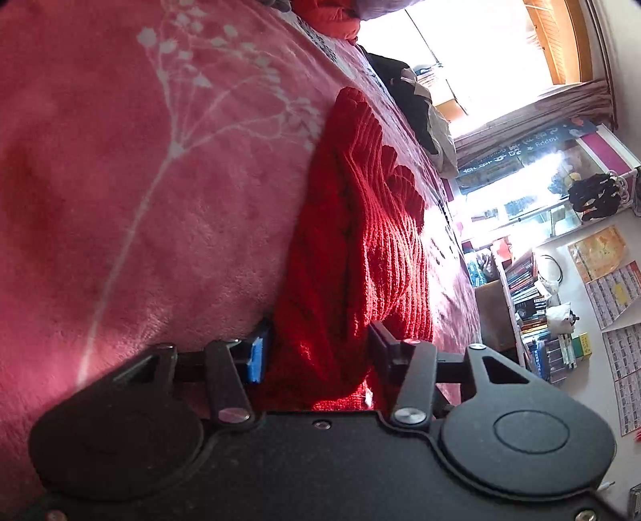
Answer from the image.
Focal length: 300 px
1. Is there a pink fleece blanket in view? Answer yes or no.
Yes
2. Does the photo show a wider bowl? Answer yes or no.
No
